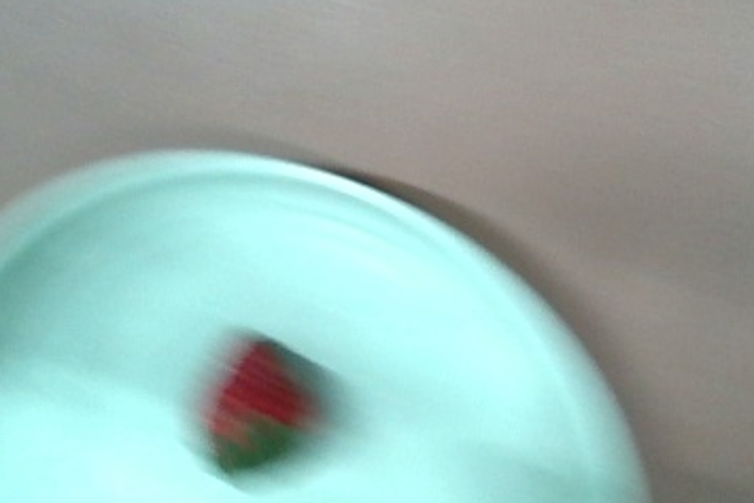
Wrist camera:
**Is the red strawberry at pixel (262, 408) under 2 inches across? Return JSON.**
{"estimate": true}

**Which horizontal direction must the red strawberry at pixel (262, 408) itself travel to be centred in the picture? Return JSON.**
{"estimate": "right"}

